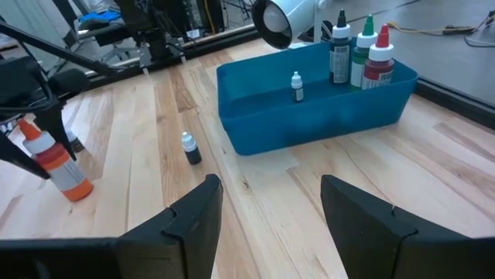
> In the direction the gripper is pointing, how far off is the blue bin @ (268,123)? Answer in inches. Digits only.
8.0
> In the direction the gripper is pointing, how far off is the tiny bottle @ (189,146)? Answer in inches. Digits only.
8.5
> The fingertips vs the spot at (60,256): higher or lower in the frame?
higher
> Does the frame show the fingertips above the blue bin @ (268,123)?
no
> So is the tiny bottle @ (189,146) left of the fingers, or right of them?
left
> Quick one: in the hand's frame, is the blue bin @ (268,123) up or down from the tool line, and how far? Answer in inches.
down: 1.3
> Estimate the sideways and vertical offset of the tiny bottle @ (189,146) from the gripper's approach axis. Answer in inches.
left: 3.5, then down: 2.7
